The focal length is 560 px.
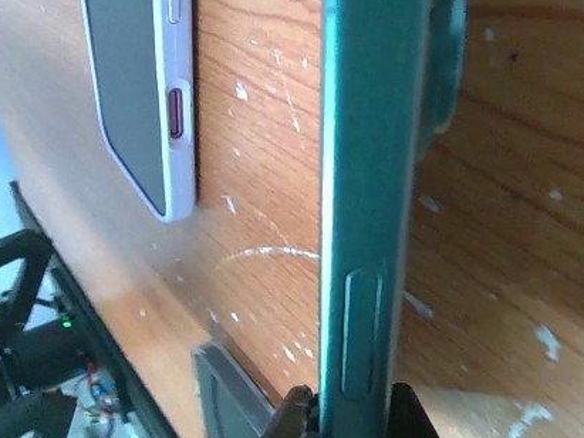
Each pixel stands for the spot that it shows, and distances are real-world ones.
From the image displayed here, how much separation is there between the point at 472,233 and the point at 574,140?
0.03 meters

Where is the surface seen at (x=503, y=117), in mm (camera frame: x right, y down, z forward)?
(36, -17, 92)

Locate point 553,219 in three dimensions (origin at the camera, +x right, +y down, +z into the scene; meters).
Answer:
(0.044, 0.000, 0.089)

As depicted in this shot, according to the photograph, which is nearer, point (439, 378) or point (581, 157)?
point (581, 157)

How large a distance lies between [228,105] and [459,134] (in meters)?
0.09

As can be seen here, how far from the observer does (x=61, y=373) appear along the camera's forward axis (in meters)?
0.55

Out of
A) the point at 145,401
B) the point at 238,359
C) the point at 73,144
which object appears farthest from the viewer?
the point at 145,401

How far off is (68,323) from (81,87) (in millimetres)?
320

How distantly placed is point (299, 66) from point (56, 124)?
325mm

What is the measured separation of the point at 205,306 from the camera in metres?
0.26

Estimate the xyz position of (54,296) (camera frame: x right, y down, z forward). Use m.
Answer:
(-0.261, 0.086, 0.639)

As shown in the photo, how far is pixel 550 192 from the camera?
3.48 inches

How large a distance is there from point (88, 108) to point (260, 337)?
0.18m

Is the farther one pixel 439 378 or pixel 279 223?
pixel 279 223

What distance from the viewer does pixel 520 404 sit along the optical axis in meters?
0.11

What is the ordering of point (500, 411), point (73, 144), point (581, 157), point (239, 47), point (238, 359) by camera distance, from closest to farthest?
1. point (581, 157)
2. point (500, 411)
3. point (239, 47)
4. point (238, 359)
5. point (73, 144)

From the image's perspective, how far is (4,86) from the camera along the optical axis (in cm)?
55.8

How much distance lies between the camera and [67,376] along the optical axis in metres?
0.55

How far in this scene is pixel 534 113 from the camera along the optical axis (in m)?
0.09

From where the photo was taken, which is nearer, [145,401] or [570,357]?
[570,357]

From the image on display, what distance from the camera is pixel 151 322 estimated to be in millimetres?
362

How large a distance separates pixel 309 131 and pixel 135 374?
399 mm

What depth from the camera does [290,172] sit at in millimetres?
158
